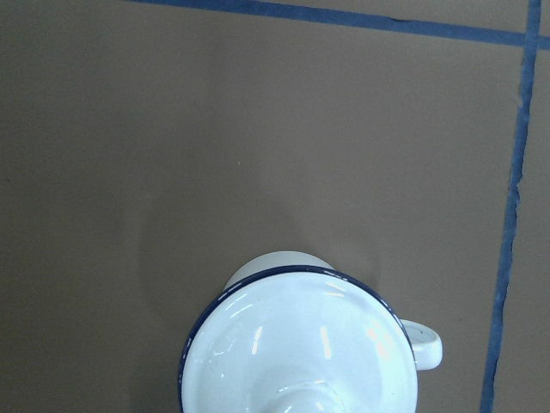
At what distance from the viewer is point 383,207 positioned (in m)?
0.284

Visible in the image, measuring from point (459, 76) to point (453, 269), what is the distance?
0.138 meters

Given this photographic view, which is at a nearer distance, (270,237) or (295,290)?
(295,290)

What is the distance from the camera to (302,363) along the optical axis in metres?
0.169

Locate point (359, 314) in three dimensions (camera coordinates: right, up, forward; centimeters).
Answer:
(3.7, -4.6, 17.5)

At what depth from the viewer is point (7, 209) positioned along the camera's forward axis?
0.274 m

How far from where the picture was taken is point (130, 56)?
0.273m

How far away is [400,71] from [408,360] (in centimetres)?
19.4

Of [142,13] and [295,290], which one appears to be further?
[142,13]

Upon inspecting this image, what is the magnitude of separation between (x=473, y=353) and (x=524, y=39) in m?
0.229

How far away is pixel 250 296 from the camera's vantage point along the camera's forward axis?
0.174 m

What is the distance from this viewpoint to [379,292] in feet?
0.939

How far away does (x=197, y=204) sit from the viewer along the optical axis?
0.279 metres

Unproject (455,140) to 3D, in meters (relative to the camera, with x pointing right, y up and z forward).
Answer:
(0.128, 0.048, 0.284)

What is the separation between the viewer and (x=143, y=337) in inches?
11.04

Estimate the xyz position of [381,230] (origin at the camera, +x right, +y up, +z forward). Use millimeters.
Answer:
(75, -15, 285)

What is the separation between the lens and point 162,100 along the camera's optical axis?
0.275 m

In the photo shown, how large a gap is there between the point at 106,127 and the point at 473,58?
0.261m

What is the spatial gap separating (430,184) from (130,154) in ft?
0.693

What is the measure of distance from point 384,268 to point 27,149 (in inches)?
10.30
